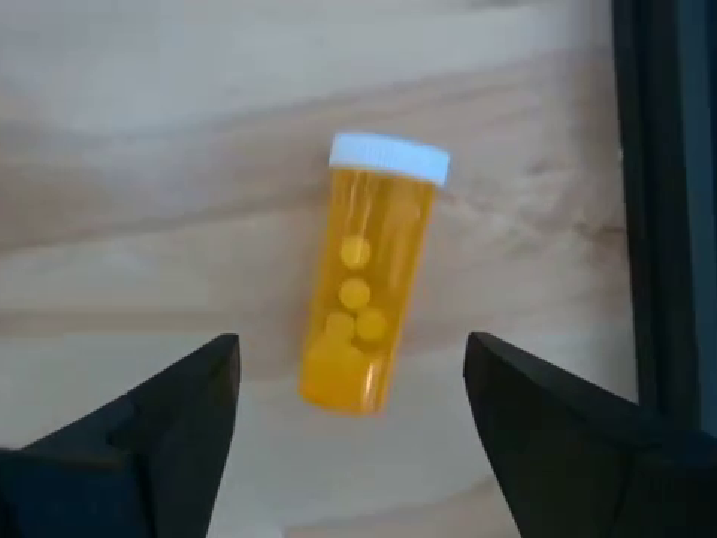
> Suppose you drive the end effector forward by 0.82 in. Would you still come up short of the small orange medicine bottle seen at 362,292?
No.
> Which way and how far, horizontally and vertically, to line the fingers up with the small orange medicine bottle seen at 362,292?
0.1 in to the right and 0.4 in up.
